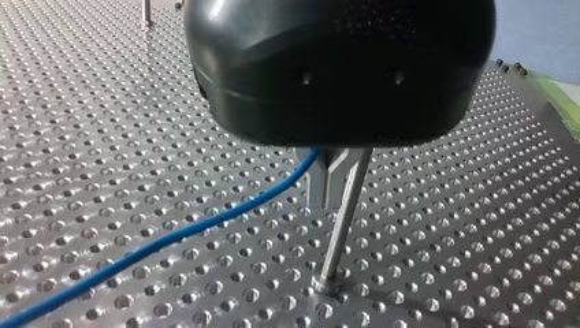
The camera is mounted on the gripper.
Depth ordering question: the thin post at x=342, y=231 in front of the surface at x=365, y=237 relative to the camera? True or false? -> True.
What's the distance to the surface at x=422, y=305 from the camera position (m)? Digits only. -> 0.234
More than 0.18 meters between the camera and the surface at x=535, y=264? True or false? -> True.
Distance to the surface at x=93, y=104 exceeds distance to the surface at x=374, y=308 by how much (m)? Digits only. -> 0.137
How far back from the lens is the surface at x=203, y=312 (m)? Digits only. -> 0.210
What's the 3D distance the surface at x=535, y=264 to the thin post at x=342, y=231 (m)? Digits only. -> 0.156
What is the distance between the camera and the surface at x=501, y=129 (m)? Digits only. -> 0.460
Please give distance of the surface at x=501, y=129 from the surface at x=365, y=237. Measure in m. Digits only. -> 0.274
